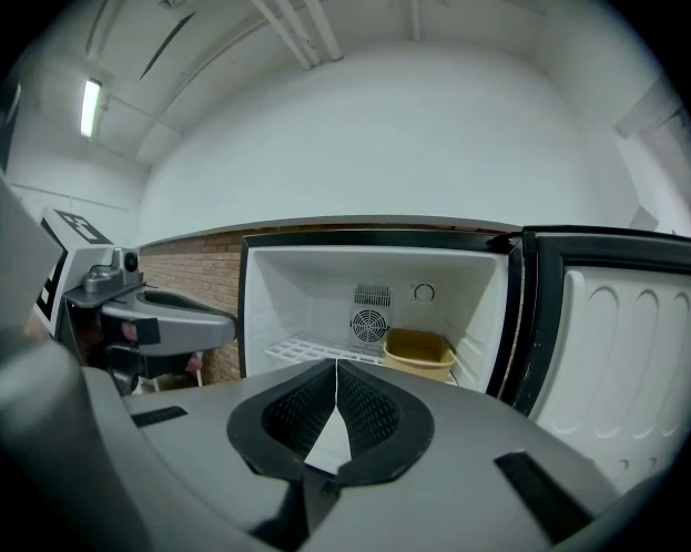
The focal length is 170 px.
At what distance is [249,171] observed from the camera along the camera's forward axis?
856 millimetres

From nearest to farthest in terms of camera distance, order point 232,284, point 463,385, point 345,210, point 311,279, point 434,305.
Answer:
point 463,385 → point 434,305 → point 311,279 → point 345,210 → point 232,284

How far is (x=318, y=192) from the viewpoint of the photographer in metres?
0.728

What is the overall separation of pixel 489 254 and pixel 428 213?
0.527 m

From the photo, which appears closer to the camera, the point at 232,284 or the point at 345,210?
the point at 345,210

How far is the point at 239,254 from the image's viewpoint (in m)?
0.981

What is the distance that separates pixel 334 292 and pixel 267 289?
0.178 metres

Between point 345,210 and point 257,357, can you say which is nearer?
point 257,357

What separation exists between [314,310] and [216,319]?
35.2cm

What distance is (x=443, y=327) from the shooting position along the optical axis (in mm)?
339

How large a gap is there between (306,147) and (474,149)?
0.829 meters

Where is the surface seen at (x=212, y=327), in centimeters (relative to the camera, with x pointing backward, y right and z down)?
(-10.2, -9.8, 3.9)

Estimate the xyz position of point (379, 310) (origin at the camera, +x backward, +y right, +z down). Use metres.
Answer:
(-0.397, 0.083, 0.085)

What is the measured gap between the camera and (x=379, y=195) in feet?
2.163

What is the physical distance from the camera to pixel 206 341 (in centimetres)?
9.7

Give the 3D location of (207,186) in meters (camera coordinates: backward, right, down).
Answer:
(-0.984, -1.068, -0.693)

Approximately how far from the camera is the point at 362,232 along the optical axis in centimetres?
21.3

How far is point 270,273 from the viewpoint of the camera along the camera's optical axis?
1.043 feet

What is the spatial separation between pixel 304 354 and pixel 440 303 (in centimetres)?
32.1

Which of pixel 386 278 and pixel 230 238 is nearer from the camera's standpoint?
pixel 386 278

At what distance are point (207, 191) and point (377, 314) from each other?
1474mm

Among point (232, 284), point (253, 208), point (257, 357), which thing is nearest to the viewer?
point (257, 357)

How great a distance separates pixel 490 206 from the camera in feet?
1.752
